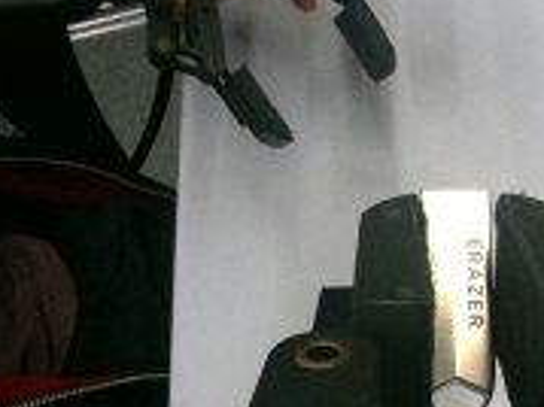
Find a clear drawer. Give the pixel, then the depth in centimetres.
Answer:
This image doesn't seem to have a clear drawer in it.
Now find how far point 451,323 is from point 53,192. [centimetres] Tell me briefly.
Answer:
The direct distance between point 53,192 and point 451,323 works out to 46.7 cm.
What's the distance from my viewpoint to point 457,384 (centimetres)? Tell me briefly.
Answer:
Point 457,384 has a depth from the camera of 8.7 cm.
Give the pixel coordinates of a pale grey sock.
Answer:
The camera can't see the pale grey sock from here.
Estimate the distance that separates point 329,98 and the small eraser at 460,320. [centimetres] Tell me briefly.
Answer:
The distance from point 329,98 to the small eraser at 460,320 is 31.7 cm.
